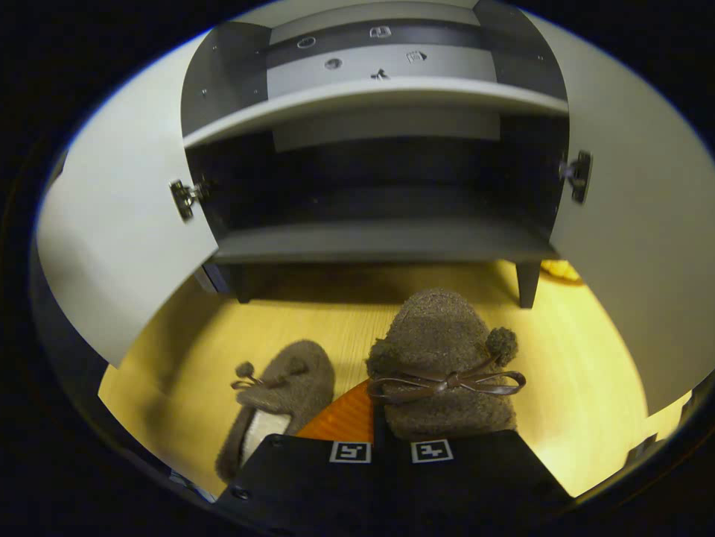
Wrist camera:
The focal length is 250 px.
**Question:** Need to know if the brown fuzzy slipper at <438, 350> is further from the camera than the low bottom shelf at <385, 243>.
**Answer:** No

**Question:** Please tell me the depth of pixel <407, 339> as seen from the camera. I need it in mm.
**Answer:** Somewhere near 135 millimetres.

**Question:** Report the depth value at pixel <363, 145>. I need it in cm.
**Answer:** The depth is 44 centimetres.

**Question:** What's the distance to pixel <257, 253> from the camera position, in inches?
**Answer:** The depth is 11 inches.

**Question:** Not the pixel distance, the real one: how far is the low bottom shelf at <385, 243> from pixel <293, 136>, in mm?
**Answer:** The distance is about 400 millimetres.

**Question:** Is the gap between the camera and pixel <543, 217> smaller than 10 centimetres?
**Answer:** No

